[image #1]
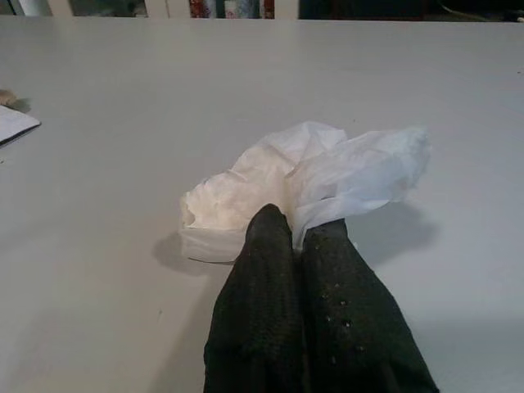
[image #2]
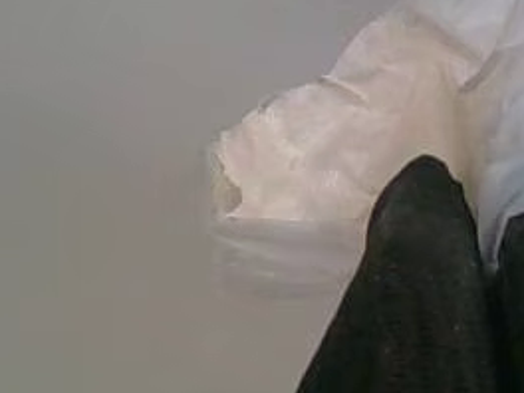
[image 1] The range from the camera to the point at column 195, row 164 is 19.4 centimetres.
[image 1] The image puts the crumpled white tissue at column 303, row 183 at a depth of 9.6 centimetres.
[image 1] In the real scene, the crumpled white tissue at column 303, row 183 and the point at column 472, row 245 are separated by 8.8 centimetres, point to point.
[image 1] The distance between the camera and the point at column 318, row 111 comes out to 24.8 centimetres.
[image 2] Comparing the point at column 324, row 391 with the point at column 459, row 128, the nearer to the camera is the point at column 324, row 391.
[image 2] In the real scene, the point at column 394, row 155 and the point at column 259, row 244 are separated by 2.6 centimetres, point to point.
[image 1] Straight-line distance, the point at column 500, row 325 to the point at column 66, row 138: 25.8 centimetres.
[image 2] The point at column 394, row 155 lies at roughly 11.8 centimetres from the camera.
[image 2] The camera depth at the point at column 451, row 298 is 6.7 centimetres.
